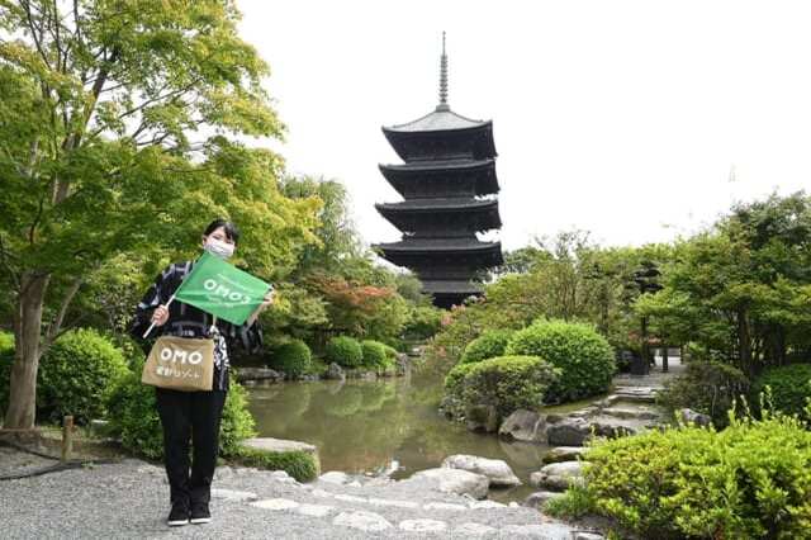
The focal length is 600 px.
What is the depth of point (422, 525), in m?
3.411
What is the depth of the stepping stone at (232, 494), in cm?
388.1
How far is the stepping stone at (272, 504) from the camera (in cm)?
370.1
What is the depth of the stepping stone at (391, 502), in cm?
407.4
